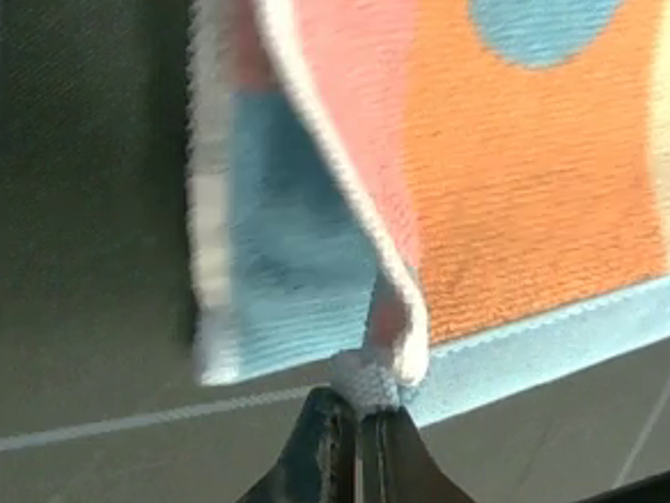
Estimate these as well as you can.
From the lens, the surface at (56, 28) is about 13 cm away.
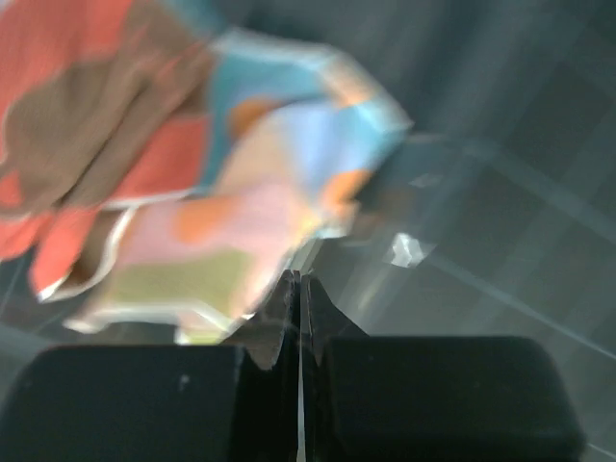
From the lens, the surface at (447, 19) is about 29 cm away.
